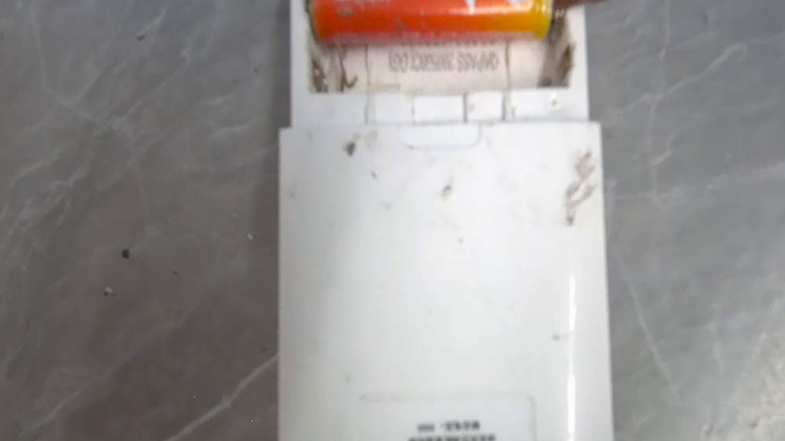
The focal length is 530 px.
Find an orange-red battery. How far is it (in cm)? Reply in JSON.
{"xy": [364, 8], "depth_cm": 9.6}
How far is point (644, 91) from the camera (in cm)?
10.5
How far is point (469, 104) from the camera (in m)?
0.090
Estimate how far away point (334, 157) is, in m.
0.089
